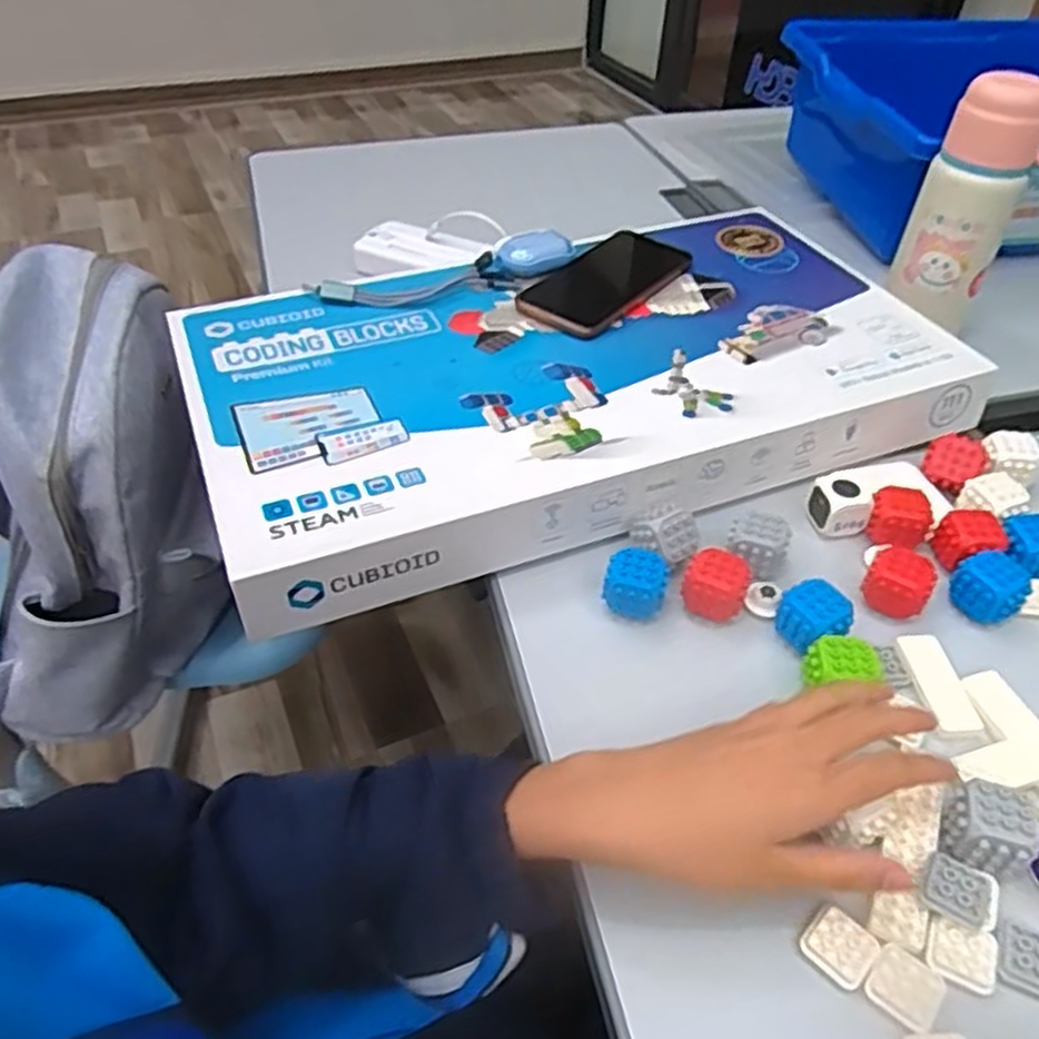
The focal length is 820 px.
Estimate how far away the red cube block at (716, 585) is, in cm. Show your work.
Endpoints: (716, 547), (716, 623)
True size ≈ 4.6 cm
Size in pixels = 623 - 547 = 76 px
Depth = focal length · true size / size in pixels = 820 · 4.6 / 76 = 49.6 cm
